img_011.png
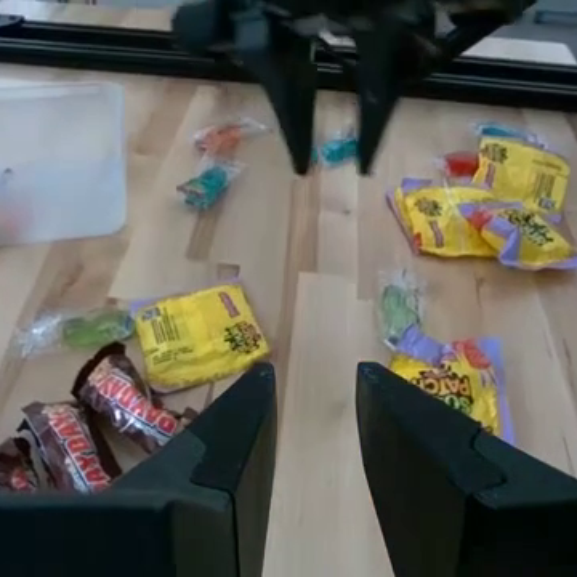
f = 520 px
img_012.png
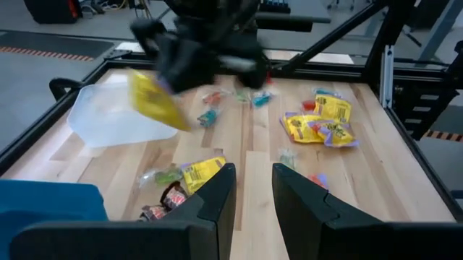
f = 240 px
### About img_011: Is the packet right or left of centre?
left

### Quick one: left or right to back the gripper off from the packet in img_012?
left

